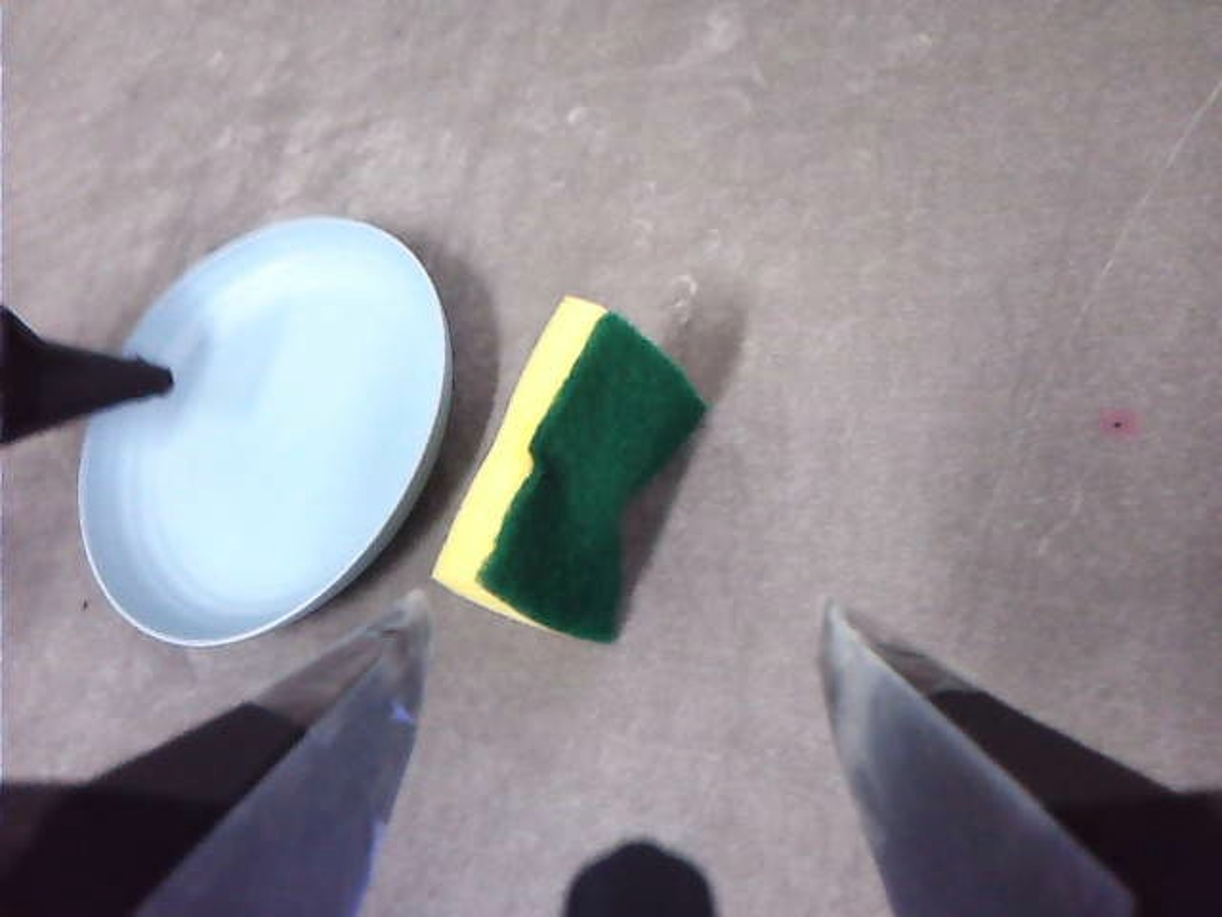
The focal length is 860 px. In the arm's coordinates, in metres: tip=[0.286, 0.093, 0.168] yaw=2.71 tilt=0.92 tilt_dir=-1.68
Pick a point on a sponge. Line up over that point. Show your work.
Sponge: at (600, 411)
Where the gripper would land: (818, 766)
Gap right in the picture ≈ -0.050 m
Gap up in the picture ≈ 0.105 m
Picture right, in the arm's axes = (cos(yaw), sin(yaw)) = (cos(2.71), sin(2.71)) = (-0.908, 0.418)
Picture up, in the arm's axes = (-sin(yaw), cos(yaw)) = (-0.418, -0.908)
Move = gap right * picture right + gap up * picture up = -0.050 * (-0.908, 0.418) + 0.105 * (-0.418, -0.908) = (0.002, -0.116) m
New position = tip + move = (0.286, 0.093) + (0.002, -0.116) = (0.288, -0.023) m
Distance to move = sqrt(0.002^2 + (-0.116)^2) = 0.116 m
Lined up before the move (within 0.02 m)? 0.116 >= 0.02, so no
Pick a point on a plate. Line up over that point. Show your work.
Plate: at (243, 491)
Where the gripper would land: (818, 766)
Gap right in the picture ≈ -0.253 m
Gap up in the picture ≈ 0.132 m
Picture right, in the arm's axes = (cos(yaw), sin(yaw)) = (cos(2.71), sin(2.71)) = (-0.908, 0.418)
Picture up, in the arm's axes = (-sin(yaw), cos(yaw)) = (-0.418, -0.908)
Move = gap right * picture right + gap up * picture up = -0.253 * (-0.908, 0.418) + 0.132 * (-0.418, -0.908) = (0.175, -0.226) m
New position = tip + move = (0.286, 0.093) + (0.175, -0.226) = (0.461, -0.133) m
Distance to move = sqrt(0.175^2 + (-0.226)^2) = 0.286 m
Lined up before the move (within 0.02 m)? 0.286 >= 0.02, so no
